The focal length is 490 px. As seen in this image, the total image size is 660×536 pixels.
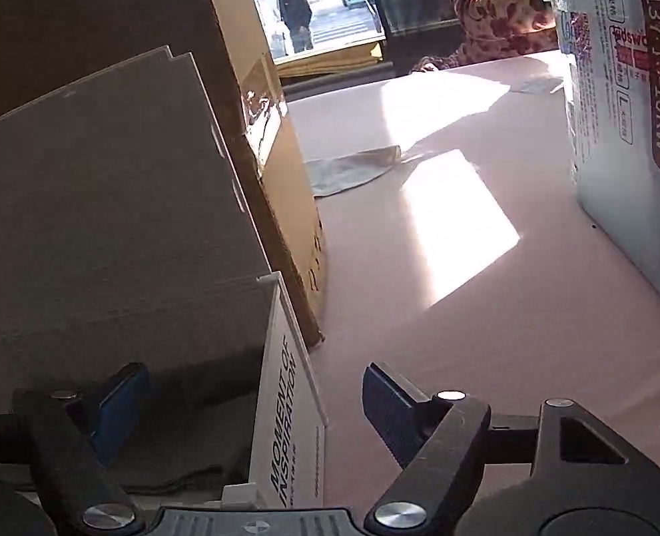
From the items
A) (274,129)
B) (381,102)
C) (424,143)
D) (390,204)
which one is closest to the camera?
(274,129)

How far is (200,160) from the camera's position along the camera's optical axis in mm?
173

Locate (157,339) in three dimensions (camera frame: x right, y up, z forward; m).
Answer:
(-0.079, -0.034, 0.219)

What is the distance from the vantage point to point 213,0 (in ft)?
0.64

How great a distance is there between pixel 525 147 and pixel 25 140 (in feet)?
1.49

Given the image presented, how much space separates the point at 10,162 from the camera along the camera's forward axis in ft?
0.55

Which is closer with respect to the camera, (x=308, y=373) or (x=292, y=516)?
(x=292, y=516)

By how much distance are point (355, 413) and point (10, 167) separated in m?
0.20

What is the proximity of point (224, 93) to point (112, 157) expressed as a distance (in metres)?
0.07

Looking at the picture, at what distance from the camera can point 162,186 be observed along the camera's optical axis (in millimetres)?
178

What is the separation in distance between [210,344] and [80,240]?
0.07m

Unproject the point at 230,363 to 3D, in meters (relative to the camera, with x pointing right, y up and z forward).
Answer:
(-0.045, -0.045, 0.226)

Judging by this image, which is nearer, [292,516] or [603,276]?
[292,516]

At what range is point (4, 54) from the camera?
0.20 meters

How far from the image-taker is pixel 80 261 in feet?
0.64

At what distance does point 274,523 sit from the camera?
2.20 inches

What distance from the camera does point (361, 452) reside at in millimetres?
231

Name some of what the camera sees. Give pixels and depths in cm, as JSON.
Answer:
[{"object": "table", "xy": [435, 208], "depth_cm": 41.7}]
